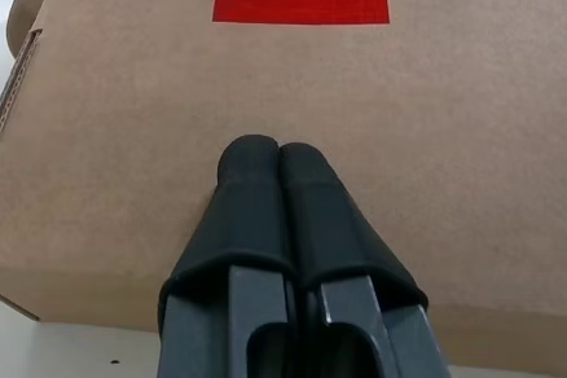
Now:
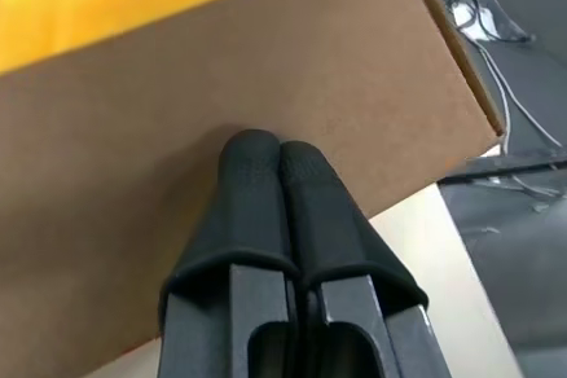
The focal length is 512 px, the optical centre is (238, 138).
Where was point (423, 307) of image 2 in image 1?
on the gripper
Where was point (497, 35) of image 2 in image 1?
out of view
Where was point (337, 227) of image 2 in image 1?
on the gripper
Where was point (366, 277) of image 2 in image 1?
on the gripper
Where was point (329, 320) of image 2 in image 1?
on the gripper
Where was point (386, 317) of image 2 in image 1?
on the gripper
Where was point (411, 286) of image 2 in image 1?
on the gripper
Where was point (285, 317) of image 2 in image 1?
on the gripper
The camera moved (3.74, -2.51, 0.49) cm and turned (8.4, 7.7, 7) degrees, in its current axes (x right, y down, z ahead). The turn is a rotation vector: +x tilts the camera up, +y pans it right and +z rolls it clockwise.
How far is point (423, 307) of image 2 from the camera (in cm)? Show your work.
In image 1: it moves with the camera, so can't triangulate
Depth ≈ 6.2 cm
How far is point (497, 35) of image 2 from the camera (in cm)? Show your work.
In image 1: out of view, so can't triangulate
Depth ≈ 112.0 cm
